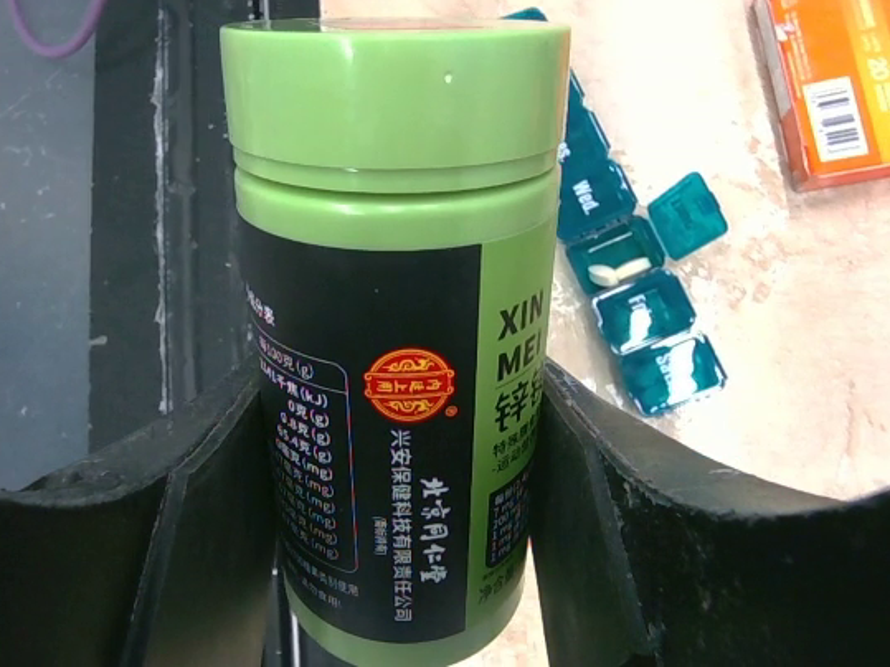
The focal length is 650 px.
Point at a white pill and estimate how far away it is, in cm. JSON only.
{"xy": [601, 274], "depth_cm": 29.9}
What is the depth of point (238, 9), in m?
0.388
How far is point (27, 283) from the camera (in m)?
0.391
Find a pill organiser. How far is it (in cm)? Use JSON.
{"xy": [667, 362], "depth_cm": 27.9}
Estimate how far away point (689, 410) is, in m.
0.295
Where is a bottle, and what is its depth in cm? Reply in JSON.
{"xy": [395, 142], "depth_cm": 7.7}
